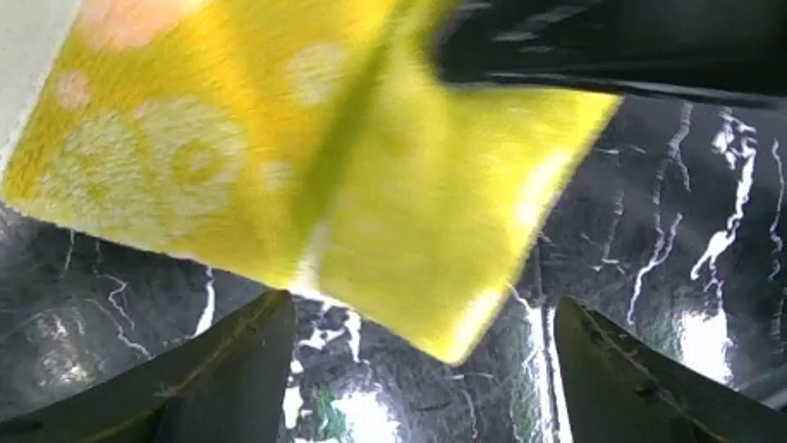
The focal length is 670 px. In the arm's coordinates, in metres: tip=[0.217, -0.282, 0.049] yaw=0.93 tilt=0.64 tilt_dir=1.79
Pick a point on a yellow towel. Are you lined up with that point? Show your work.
Yellow towel: at (183, 7)
Spot straight below the gripper: (410, 302)
Offset right in the image ≈ -0.040 m
Offset up in the image ≈ 0.065 m
Image right, in the arm's axes = (cos(yaw), sin(yaw)) = (cos(0.93), sin(0.93)) = (0.598, 0.802)
Image up, in the arm's axes = (-sin(yaw), cos(yaw)) = (-0.802, 0.598)
Move = offset right × image right + offset up × image up = -0.040 × (0.598, 0.802) + 0.065 × (-0.802, 0.598) = (-0.076, 0.007) m
Goal = tip + move = (0.217, -0.282) + (-0.076, 0.007) = (0.141, -0.275) m
Length of the move = √((-0.076)² + 0.007²) = 0.076 m
Lined up (within 0.02 m)? 0.076 ≥ 0.02, so no
